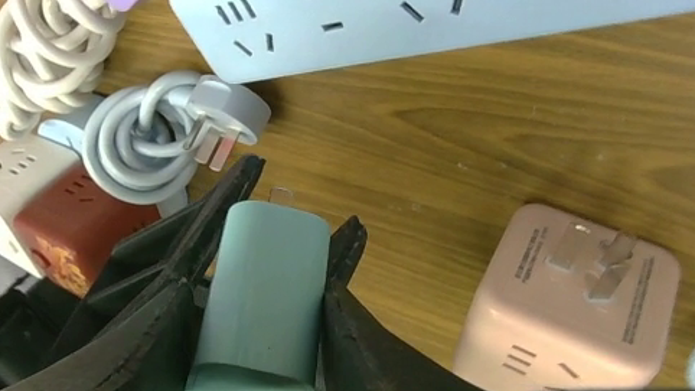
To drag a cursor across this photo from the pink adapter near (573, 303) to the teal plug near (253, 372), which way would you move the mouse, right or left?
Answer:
left
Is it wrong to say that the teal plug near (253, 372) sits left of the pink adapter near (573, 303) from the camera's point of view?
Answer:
no
